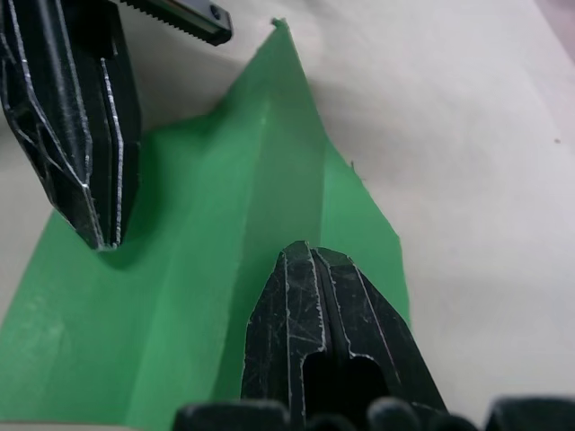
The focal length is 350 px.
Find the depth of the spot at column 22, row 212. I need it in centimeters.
approx. 9.7 centimeters
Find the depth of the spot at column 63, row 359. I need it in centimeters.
approx. 8.4 centimeters
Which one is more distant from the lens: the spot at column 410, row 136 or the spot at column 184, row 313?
the spot at column 410, row 136
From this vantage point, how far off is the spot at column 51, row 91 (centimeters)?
approx. 7.9 centimeters
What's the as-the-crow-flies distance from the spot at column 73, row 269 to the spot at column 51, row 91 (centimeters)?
approx. 4.7 centimeters
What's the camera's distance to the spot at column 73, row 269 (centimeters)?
approx. 9.5 centimeters
